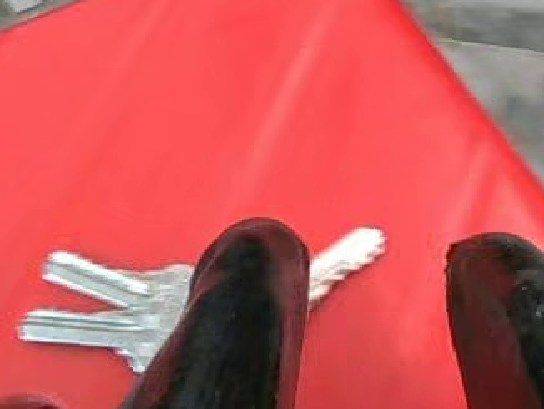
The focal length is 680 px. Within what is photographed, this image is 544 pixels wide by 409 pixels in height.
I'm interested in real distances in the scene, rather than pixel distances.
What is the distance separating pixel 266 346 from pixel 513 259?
0.112ft

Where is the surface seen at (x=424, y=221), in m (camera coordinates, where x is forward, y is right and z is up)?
(0.150, 0.035, -0.004)

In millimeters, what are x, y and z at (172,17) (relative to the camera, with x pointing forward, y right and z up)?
(203, -29, 55)

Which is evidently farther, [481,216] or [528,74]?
[528,74]

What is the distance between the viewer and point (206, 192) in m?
0.17

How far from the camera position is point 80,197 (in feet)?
0.57

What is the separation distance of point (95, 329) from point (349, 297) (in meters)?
0.06

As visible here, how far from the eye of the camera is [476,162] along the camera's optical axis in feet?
0.51

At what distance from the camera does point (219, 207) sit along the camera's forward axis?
16.3 centimetres

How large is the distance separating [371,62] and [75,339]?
0.330ft

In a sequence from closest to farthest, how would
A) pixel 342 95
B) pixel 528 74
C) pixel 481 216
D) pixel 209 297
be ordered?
pixel 209 297 → pixel 481 216 → pixel 342 95 → pixel 528 74

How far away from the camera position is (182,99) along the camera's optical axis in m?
0.18

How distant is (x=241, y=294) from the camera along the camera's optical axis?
0.07m

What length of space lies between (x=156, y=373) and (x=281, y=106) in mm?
121

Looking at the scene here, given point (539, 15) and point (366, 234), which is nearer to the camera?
point (366, 234)

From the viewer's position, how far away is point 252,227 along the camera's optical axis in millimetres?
93

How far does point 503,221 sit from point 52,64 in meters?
0.14

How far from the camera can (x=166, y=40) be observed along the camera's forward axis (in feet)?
0.65

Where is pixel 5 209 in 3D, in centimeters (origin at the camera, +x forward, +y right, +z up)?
(17.5, -6.6, -0.1)

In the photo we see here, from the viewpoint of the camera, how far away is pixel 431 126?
164 millimetres

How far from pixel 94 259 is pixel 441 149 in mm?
86

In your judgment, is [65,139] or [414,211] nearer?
[414,211]

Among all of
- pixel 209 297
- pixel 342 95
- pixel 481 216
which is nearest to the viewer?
pixel 209 297
